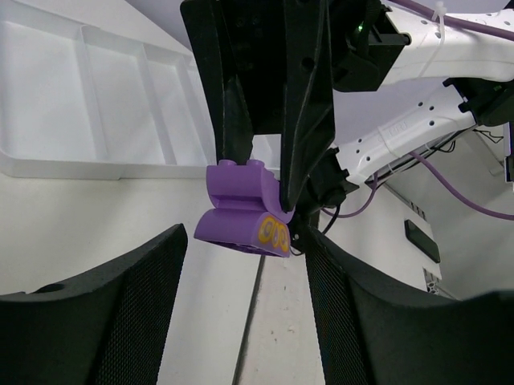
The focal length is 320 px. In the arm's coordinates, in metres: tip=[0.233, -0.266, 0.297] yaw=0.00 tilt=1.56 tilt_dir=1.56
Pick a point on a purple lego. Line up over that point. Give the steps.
Purple lego: pixel (246, 220)
Where the gripper would land: (243, 231)
Gap right in the picture: about -0.002 m
Gap up in the picture: about 0.002 m
Picture right, in the arm's axes = (cos(yaw), sin(yaw)) = (cos(0.00), sin(0.00)) = (1.000, 0.000)
Picture up, in the arm's axes = (-sin(yaw), cos(yaw)) = (0.000, 1.000)
Move = gap right * picture right + gap up * picture up = -0.002 * (1.000, 0.000) + 0.002 * (0.000, 1.000) = (-0.002, 0.002) m
Target = tip + move = (0.233, -0.266) + (-0.002, 0.002) = (0.231, -0.264) m
Distance to move = sqrt((-0.002)^2 + 0.002^2) = 0.003 m
Lined up before the move (within 0.02 m)? 0.003 < 0.02, so yes
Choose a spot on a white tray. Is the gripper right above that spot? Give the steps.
White tray: pixel (99, 104)
Where the gripper would land: (243, 231)
Gap right in the picture: about -0.108 m
Gap up in the picture: about 0.324 m
Picture right, in the arm's axes = (cos(yaw), sin(yaw)) = (cos(0.00), sin(0.00)) = (1.000, 0.000)
Picture up, in the arm's axes = (-sin(yaw), cos(yaw)) = (0.000, 1.000)
Move = gap right * picture right + gap up * picture up = -0.108 * (1.000, 0.000) + 0.324 * (0.000, 1.000) = (-0.108, 0.324) m
Target = tip + move = (0.233, -0.266) + (-0.108, 0.324) = (0.125, 0.058) m
Distance to move = sqrt((-0.108)^2 + 0.324^2) = 0.342 m
Lined up (within 0.02 m)? 0.342 >= 0.02, so no
